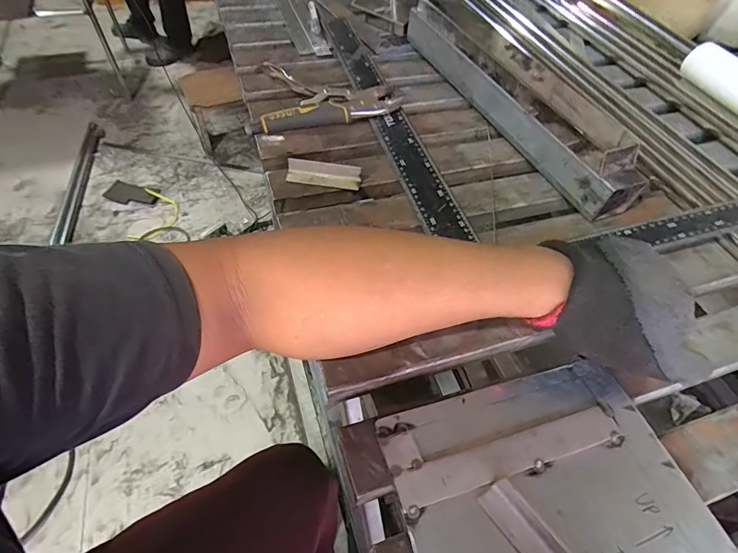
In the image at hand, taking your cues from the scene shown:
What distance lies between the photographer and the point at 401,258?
0.302 metres

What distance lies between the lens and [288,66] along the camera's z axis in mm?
627

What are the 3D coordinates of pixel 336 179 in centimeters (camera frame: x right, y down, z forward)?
(-3.6, -10.8, 46.1)

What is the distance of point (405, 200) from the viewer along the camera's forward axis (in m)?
0.452

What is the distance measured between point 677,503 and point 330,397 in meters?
0.252

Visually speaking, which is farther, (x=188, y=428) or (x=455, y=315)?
(x=188, y=428)

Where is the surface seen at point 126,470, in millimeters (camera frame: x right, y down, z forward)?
(-612, 489, 1043)

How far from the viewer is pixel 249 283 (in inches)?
11.80

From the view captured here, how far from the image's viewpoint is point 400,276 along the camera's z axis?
0.298 m

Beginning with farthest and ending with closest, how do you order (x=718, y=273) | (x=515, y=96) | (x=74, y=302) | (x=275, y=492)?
(x=275, y=492)
(x=515, y=96)
(x=718, y=273)
(x=74, y=302)

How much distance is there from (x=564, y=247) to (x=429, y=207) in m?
0.159

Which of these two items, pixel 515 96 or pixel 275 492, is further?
pixel 275 492

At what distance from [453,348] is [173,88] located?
2085mm

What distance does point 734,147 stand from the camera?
0.560 m

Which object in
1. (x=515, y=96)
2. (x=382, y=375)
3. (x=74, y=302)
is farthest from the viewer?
(x=515, y=96)

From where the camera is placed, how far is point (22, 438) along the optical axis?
0.216m

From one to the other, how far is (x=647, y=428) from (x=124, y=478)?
1.158 m

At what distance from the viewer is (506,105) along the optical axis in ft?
1.717

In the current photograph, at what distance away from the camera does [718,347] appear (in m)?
0.364

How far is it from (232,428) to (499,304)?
3.363ft

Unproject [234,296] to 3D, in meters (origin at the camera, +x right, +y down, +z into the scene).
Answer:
(-0.096, 0.014, 0.295)

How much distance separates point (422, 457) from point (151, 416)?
107.9cm

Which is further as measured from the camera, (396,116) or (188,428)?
(188,428)
